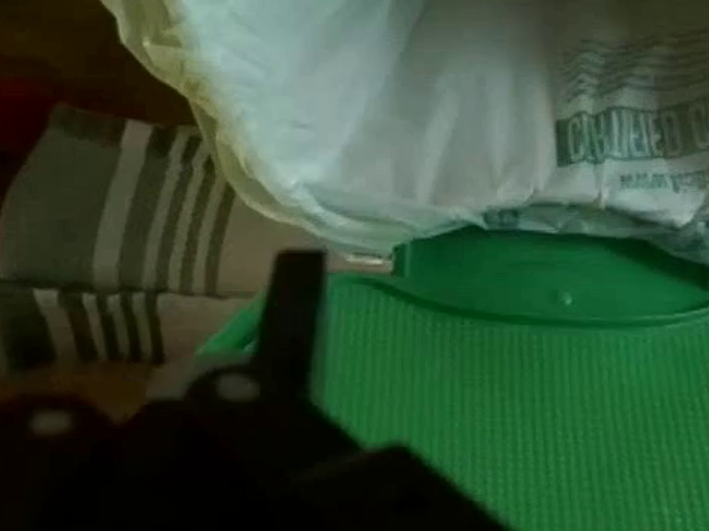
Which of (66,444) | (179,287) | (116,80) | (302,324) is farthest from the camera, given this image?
(116,80)

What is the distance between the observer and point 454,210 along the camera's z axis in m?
0.361

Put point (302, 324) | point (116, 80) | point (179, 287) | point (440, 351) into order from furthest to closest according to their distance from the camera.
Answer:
point (116, 80) > point (179, 287) > point (440, 351) > point (302, 324)

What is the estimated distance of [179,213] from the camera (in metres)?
0.505

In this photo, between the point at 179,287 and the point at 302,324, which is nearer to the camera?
the point at 302,324

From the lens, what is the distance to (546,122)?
0.369 m

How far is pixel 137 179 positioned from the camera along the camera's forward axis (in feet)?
1.650

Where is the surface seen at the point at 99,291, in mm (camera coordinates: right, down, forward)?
(-118, 12, 516)

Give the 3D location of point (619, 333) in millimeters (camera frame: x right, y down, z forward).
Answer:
(87, 22, 365)

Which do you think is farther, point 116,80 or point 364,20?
point 116,80

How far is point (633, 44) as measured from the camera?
15.01 inches

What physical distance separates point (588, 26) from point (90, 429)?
31.4 centimetres

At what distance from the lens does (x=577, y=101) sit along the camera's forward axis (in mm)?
371

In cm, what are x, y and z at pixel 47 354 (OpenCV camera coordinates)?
(-15.0, 4.3, 54.7)

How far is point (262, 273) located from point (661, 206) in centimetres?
20.6

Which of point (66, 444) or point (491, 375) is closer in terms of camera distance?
point (66, 444)

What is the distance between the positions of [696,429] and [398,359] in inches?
3.73

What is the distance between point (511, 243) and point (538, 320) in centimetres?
2.9

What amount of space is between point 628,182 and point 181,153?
0.224 m

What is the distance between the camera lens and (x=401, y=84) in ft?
1.235

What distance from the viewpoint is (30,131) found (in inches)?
22.48

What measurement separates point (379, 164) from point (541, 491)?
116 millimetres

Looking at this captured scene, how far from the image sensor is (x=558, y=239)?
37.7 cm
